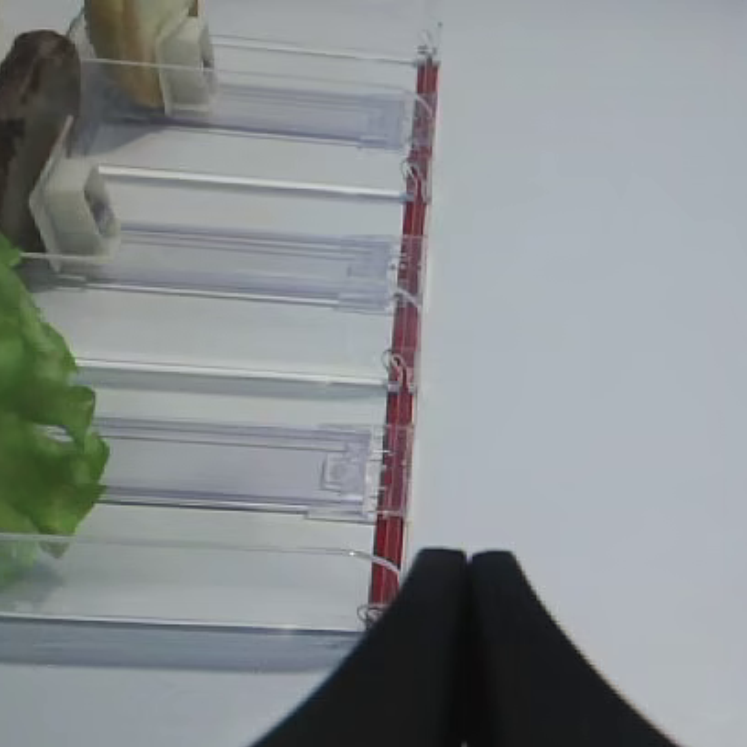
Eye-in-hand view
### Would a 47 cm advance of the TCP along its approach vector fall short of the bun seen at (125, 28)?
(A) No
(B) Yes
A

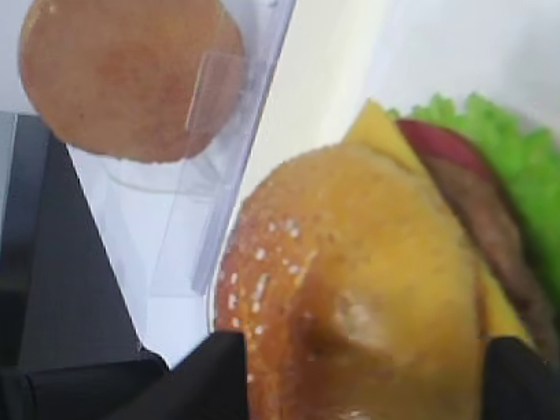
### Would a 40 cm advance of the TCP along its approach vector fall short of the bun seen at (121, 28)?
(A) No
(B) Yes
A

